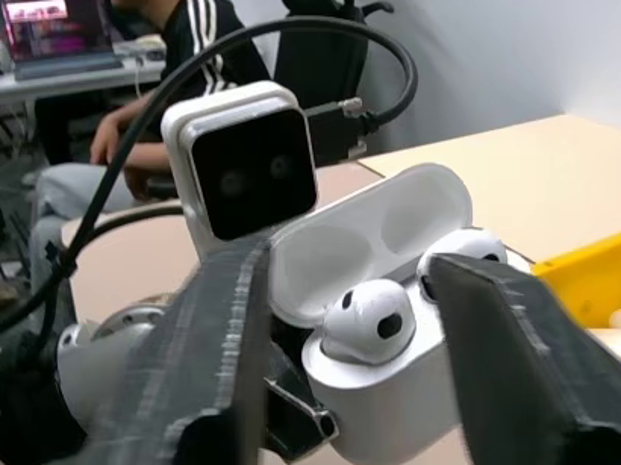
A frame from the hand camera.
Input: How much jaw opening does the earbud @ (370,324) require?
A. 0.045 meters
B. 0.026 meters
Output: B
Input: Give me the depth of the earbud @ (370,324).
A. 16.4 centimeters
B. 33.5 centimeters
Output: A
